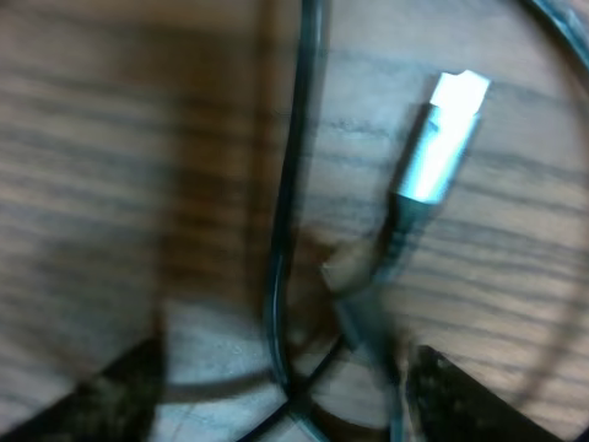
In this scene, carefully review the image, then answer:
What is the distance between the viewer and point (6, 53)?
81 millimetres

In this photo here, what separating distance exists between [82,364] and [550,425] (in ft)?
0.431

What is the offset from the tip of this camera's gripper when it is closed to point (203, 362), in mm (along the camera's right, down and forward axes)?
(-22, 2, 5)

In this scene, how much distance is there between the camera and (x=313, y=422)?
10.7 centimetres

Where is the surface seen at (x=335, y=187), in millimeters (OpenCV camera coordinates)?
(10, -8, 95)

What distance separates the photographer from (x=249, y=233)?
0.095 metres

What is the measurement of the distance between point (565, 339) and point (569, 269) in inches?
0.81

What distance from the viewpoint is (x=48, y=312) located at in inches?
3.69

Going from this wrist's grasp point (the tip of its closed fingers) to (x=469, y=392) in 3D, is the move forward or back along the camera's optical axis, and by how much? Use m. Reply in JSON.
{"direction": "back", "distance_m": 0.027}

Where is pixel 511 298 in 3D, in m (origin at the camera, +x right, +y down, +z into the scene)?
(0.058, 0.021, 0.106)

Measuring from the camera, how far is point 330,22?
8.7 centimetres

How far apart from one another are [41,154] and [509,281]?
11.8 cm

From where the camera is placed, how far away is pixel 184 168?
0.090 meters

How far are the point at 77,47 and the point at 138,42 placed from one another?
0.012 meters

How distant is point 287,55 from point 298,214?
0.035 m

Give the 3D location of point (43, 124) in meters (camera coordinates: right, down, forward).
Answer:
(-0.054, -0.021, 0.085)

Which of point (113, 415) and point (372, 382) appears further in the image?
point (372, 382)

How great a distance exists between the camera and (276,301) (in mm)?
99

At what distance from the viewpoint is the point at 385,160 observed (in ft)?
0.310

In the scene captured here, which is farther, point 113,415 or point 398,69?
point 398,69

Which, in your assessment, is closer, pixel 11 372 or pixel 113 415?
pixel 113 415

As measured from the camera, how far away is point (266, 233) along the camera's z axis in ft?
0.311

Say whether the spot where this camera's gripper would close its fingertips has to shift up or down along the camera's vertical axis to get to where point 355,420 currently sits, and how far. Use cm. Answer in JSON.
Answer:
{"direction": "down", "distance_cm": 2.1}

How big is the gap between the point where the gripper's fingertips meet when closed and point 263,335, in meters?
0.010
